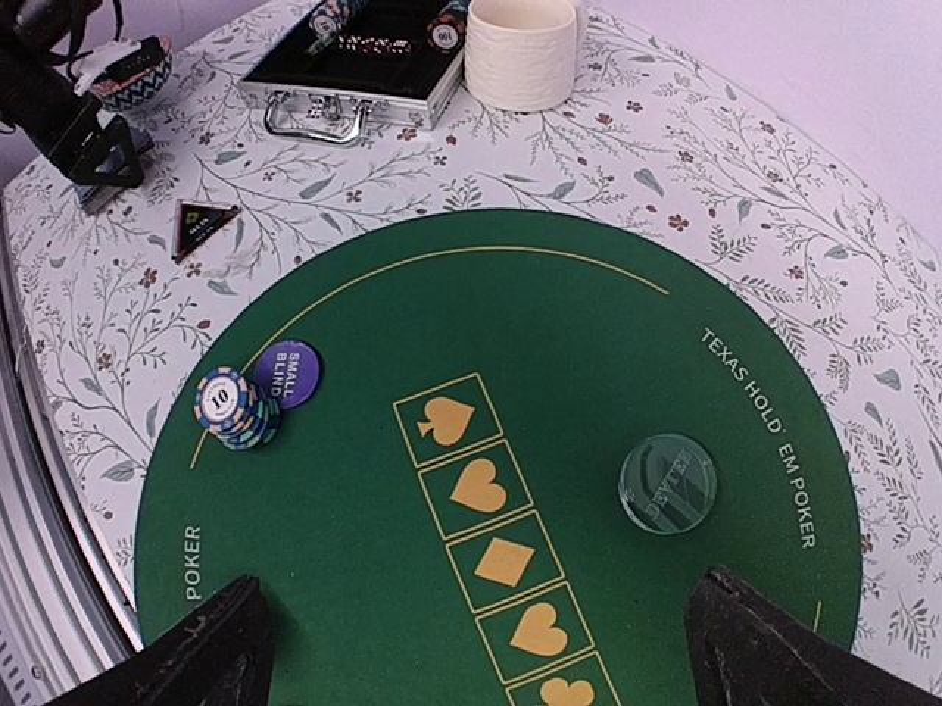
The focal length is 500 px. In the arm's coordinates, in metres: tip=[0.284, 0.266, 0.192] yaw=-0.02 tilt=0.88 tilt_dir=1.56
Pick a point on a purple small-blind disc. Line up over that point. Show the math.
Purple small-blind disc: at (289, 366)
Spot straight below the gripper: (484, 584)
Offset right in the picture ≈ -0.121 m
Offset up in the picture ≈ 0.132 m
Picture right, in the arm's axes = (cos(yaw), sin(yaw)) = (cos(-0.02), sin(-0.02)) = (1.000, -0.020)
Picture up, in the arm's axes = (-sin(yaw), cos(yaw)) = (0.020, 1.000)
Move = offset right × picture right + offset up × picture up = -0.121 × (1.000, -0.020) + 0.132 × (0.020, 1.000) = (-0.118, 0.134) m
New position = tip + move = (0.284, 0.266) + (-0.118, 0.134) = (0.166, 0.400) m
Distance to move = √((-0.118)² + 0.134²) = 0.179 m
Lined up before moving (within 0.02 m)? 0.179 ≥ 0.02, so no
